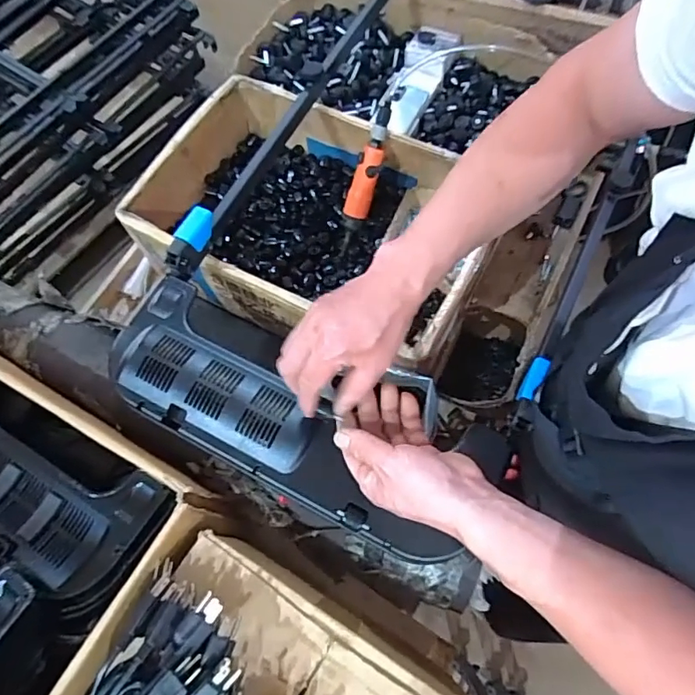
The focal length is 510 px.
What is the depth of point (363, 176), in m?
0.833
